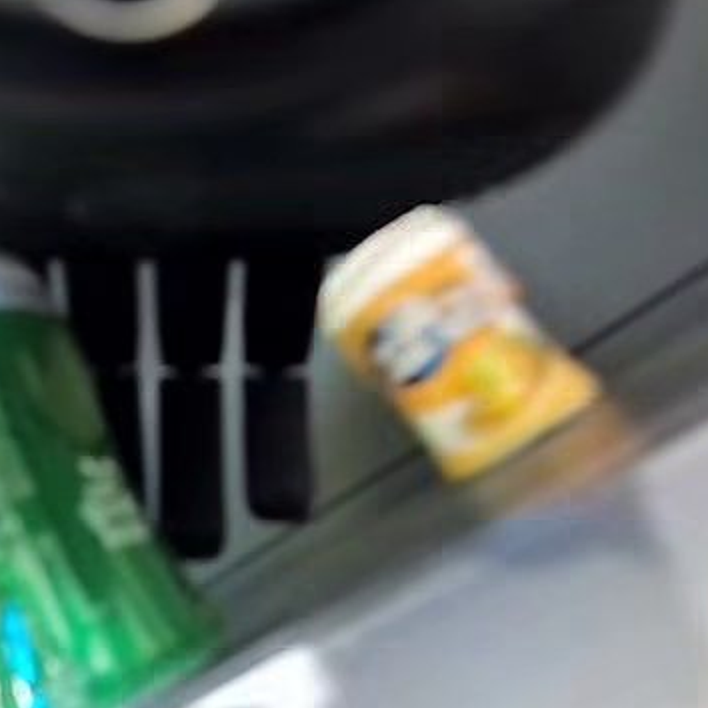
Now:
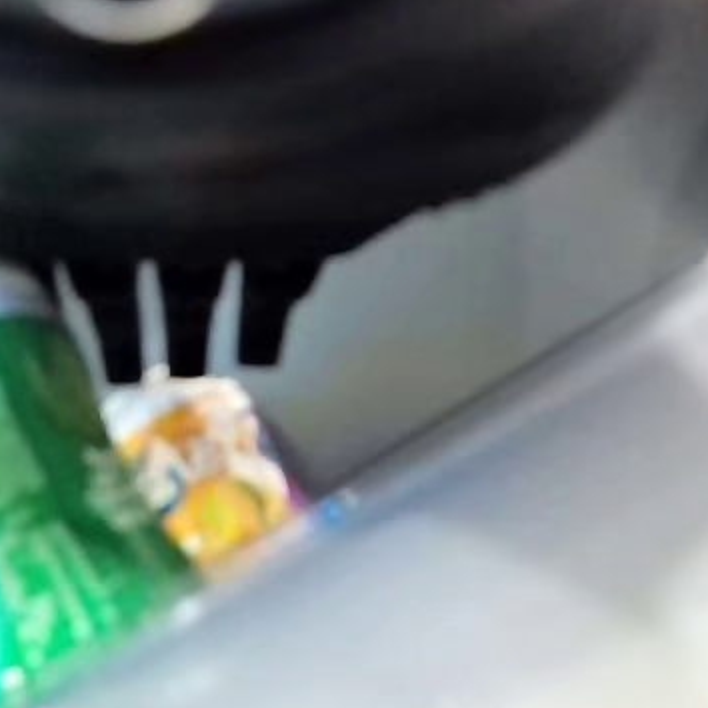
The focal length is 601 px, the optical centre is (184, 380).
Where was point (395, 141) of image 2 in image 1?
on the gripper
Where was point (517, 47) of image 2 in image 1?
on the gripper
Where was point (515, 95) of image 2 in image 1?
on the gripper
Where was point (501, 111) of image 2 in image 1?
on the gripper
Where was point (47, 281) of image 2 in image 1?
on the gripper
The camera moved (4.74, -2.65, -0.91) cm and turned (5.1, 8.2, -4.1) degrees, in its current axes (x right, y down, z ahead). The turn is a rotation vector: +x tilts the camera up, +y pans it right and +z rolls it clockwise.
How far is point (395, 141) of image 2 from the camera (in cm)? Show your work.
In image 1: it moves with the camera, so can't triangulate
Estimated depth ≈ 5.1 cm
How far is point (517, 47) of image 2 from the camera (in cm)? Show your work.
In image 1: it moves with the camera, so can't triangulate
Estimated depth ≈ 4.5 cm
